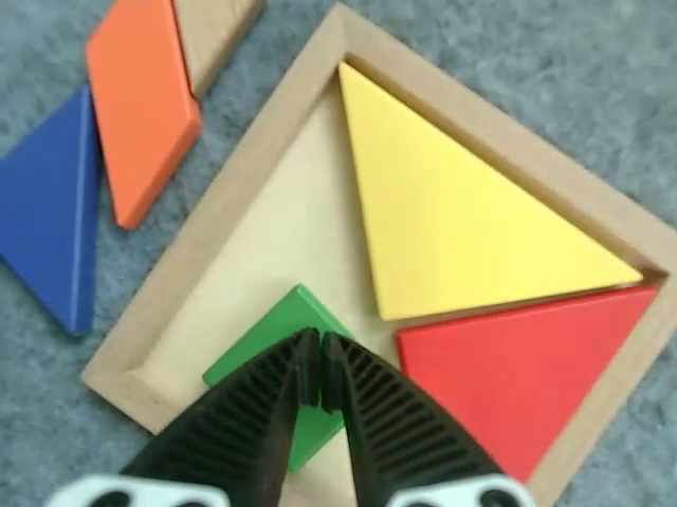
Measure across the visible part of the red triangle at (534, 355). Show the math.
Real size: about 3.7 cm
Edges: (525, 307), (551, 445)
Size in the image = sqrt((551 - 525)^2 + (445 - 307)^2) = 140 px
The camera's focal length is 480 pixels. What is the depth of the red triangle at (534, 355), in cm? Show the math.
Depth = focal length * real size / size in the image = 480 * 3.7 / 140 = 12.7 cm
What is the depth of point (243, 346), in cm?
12.3
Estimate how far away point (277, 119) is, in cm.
12.6
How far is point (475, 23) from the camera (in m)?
0.133
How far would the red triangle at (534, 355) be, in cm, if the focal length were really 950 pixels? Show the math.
Depth = focal length * real size / size in the image = 950 * 3.7 / 140 = 25.1 cm
